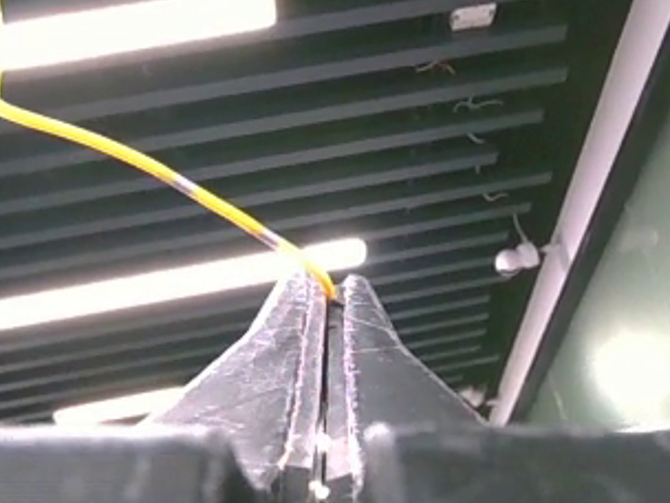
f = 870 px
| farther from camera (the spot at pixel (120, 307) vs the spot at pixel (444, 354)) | spot at pixel (444, 354) |
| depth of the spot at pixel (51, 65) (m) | 1.85 |
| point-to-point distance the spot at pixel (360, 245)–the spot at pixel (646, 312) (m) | 0.84 |
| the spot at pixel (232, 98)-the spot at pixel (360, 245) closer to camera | spot at pixel (232, 98) |
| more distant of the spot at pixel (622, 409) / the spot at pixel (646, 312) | spot at pixel (622, 409) |
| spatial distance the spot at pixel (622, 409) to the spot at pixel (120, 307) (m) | 1.64 |
